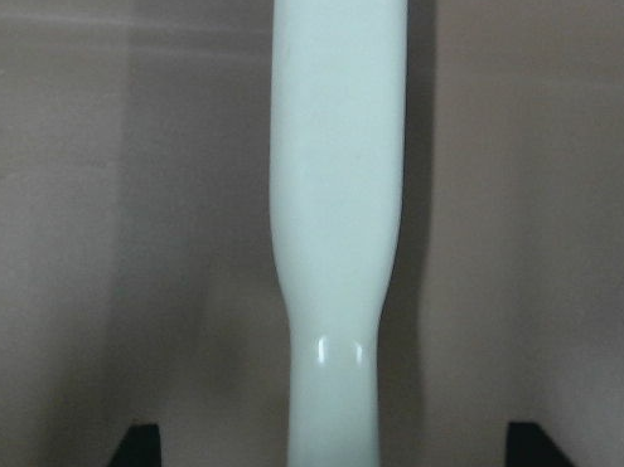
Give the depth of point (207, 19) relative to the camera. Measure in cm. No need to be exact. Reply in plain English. About 22 centimetres.
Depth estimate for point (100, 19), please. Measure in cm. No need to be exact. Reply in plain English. It's roughly 22 centimetres from the lens.
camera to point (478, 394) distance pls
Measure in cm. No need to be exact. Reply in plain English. 22 centimetres or so.
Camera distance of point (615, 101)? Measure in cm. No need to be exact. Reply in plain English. It's roughly 23 centimetres from the lens.
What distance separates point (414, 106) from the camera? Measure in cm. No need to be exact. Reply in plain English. Somewhere near 22 centimetres.
